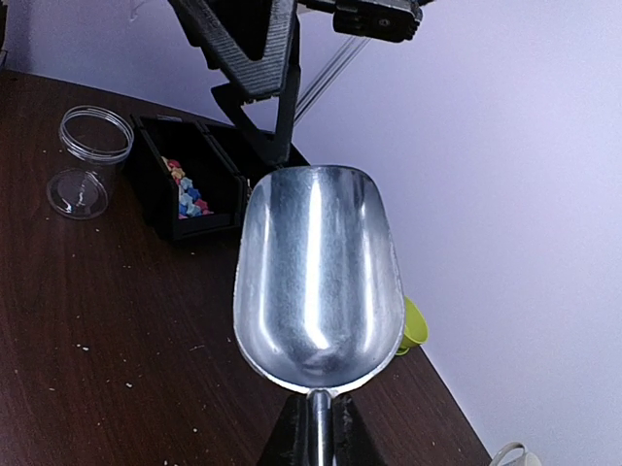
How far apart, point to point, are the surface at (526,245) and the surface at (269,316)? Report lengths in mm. 591
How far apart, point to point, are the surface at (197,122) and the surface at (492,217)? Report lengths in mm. 556
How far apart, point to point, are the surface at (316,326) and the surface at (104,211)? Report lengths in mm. 336
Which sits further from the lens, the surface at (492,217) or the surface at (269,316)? surface at (492,217)
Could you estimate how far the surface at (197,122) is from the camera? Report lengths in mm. 464
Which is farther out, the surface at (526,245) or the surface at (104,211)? surface at (526,245)
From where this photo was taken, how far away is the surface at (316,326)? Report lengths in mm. 125
